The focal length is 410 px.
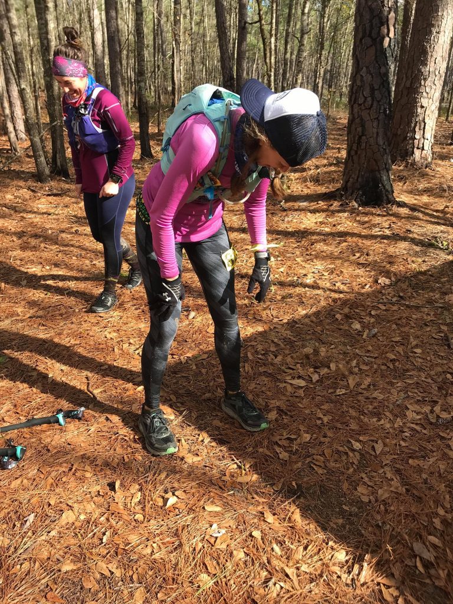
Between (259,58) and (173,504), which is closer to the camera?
(173,504)

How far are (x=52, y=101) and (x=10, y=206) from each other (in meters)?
3.08

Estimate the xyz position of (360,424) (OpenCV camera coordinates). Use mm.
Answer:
(971, 890, 2998)

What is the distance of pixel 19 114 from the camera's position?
1127cm

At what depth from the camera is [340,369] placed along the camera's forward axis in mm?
3539

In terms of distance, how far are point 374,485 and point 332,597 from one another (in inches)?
29.1

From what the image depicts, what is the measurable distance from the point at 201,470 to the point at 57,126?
8.66 meters

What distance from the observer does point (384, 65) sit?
579 centimetres

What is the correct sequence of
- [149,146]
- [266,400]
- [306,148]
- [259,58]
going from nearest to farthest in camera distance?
[306,148] → [266,400] → [149,146] → [259,58]

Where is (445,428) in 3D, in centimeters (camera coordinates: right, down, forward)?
(155, 90, 294)

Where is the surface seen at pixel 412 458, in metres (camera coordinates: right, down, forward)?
(1.22, 1.03, 2.73)

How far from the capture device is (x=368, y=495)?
8.19 feet

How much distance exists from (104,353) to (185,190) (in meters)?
2.28

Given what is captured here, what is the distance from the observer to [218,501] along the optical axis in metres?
2.45

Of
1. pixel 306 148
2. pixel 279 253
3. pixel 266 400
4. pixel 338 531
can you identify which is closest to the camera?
pixel 306 148

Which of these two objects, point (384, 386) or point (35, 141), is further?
point (35, 141)

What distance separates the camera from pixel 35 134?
8250mm

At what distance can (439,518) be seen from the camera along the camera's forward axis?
2342 mm

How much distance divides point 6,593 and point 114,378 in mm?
1683

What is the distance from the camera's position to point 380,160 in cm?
618

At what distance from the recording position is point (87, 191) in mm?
3943

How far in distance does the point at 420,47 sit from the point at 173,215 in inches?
300

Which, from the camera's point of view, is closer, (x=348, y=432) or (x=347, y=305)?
(x=348, y=432)
